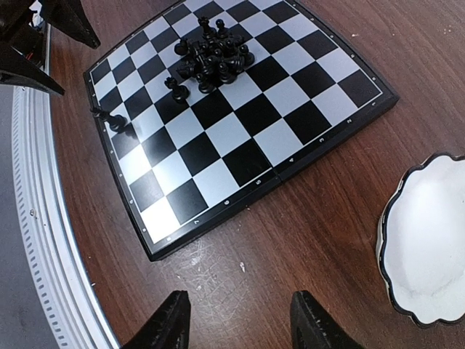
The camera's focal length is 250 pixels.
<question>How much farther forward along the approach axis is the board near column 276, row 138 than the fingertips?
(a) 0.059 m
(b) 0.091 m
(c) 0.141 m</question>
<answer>(c)</answer>
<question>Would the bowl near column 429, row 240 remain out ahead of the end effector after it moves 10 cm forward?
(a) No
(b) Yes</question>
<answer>(a)</answer>
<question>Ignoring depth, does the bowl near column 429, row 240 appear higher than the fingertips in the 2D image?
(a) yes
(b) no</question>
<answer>(a)</answer>
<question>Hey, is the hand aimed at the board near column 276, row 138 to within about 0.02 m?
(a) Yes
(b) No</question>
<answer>(b)</answer>
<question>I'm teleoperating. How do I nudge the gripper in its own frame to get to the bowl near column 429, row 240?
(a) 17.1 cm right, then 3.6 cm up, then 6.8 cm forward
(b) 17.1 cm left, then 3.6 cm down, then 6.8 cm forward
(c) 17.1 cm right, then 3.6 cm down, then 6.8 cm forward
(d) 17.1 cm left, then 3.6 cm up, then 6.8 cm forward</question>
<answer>(c)</answer>
